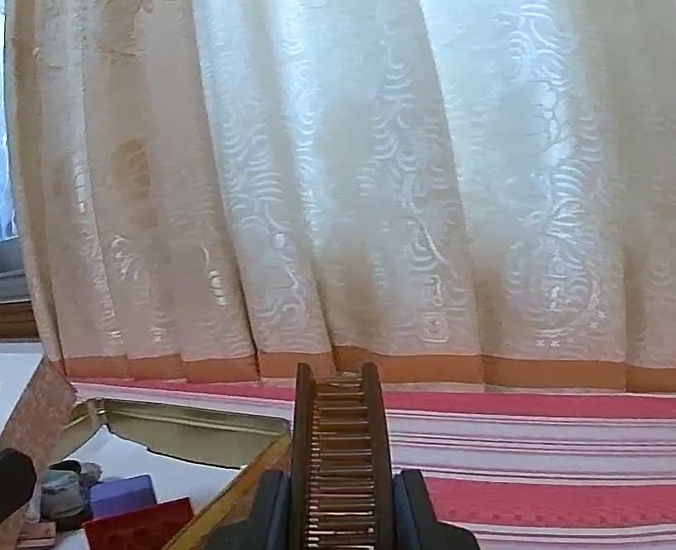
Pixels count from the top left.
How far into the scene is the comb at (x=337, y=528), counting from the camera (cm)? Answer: 10.0
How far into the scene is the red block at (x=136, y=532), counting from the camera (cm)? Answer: 23.3
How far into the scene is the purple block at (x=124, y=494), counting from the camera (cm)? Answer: 24.8
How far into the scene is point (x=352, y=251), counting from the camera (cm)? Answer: 52.2
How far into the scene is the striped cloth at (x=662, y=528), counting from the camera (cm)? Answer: 23.3
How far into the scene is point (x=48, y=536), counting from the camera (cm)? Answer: 24.3
